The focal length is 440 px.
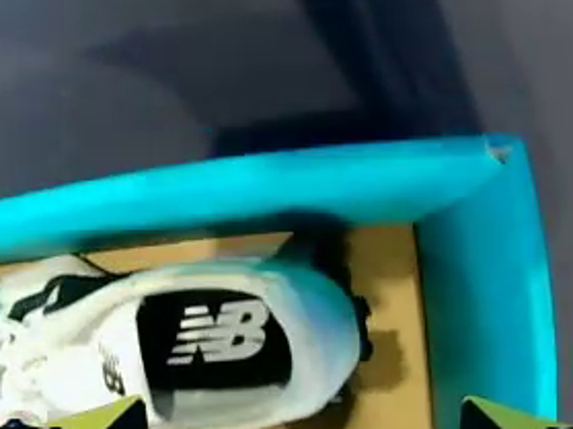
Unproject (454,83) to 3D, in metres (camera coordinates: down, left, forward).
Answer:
(-0.093, -0.116, 0.277)

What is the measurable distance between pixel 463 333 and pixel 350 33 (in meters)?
0.211

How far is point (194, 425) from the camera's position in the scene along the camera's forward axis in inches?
6.39

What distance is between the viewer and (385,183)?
0.151 metres

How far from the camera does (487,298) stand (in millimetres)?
156

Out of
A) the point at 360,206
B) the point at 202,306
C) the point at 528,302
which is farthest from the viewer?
the point at 202,306

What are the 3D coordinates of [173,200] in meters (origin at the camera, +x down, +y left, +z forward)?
(-0.005, 0.038, 0.143)

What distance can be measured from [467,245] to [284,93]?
16.3 centimetres

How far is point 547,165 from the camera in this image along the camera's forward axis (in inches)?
10.51

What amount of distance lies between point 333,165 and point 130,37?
0.241 meters

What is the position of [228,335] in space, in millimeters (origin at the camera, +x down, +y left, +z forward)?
(61, 30, 213)

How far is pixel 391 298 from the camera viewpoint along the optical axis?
9.98 inches

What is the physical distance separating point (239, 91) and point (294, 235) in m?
0.104

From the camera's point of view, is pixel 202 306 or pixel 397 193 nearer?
pixel 397 193

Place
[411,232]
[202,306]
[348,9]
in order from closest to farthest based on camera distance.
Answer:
1. [202,306]
2. [411,232]
3. [348,9]

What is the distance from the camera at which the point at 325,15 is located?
28.7cm

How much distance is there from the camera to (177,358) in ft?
0.704

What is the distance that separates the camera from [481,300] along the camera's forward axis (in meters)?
0.161

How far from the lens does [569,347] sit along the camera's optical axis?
0.821 feet

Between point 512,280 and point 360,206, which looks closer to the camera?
point 512,280

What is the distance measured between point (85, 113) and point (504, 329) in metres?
0.292

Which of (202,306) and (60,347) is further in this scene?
(202,306)

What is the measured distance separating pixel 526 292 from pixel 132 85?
0.275 metres
